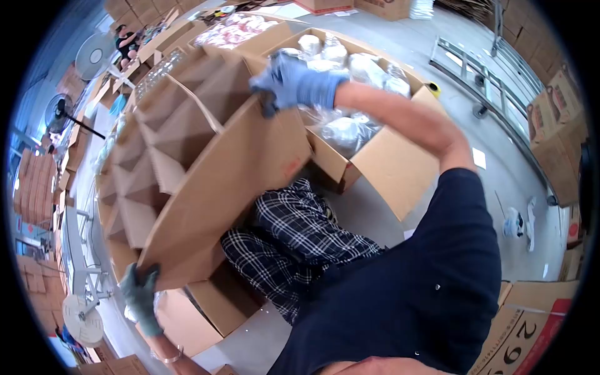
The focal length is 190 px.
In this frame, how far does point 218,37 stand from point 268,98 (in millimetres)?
1280

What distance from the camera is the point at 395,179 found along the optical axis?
0.59 m

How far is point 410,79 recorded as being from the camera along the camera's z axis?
60.9cm

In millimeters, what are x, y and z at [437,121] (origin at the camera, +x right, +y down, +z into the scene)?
(193, -92, 207)

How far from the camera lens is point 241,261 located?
1.406ft

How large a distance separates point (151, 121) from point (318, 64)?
681mm

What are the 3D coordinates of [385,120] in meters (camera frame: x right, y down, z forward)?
(0.118, -0.091, 0.236)

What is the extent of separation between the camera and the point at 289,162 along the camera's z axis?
0.54 m

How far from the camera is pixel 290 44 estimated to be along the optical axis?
0.75 metres

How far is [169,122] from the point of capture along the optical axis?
345 millimetres

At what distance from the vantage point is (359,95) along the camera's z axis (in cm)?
22.8

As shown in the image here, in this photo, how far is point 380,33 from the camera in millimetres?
1327

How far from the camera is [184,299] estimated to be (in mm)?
463

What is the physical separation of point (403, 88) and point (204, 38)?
140.0cm

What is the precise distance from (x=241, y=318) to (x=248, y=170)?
0.57m

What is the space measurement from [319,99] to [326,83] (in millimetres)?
25

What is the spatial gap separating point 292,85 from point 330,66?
627mm

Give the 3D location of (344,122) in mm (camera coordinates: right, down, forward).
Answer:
(141, -203, 576)
